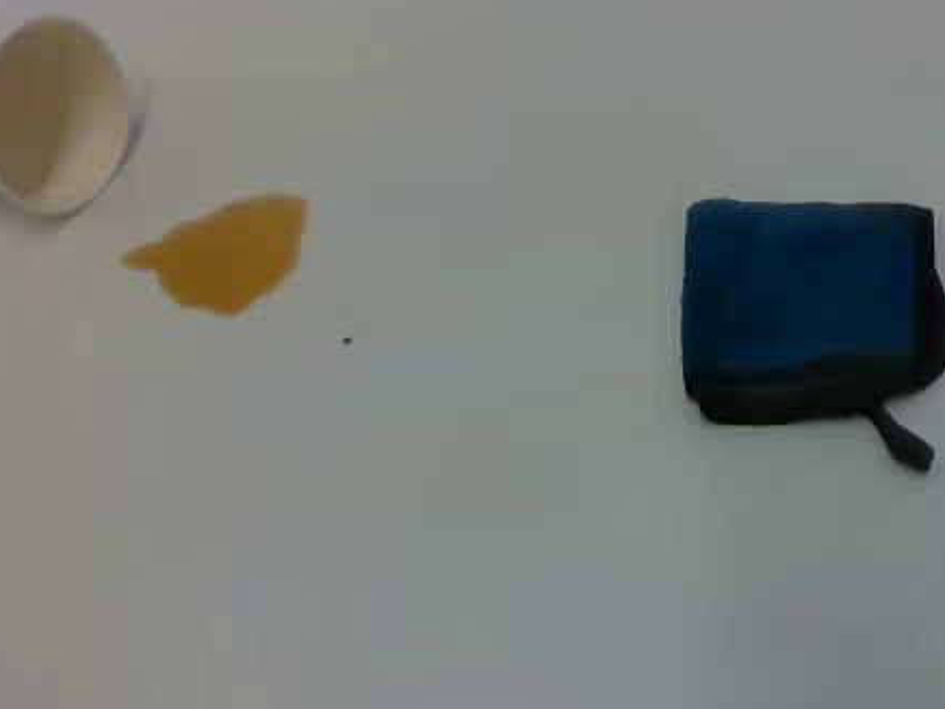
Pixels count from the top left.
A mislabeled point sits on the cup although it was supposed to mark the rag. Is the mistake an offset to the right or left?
Left.

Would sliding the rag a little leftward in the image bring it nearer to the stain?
Yes.

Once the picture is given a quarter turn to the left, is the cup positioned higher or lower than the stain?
Lower.

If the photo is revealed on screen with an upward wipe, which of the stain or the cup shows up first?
The stain.

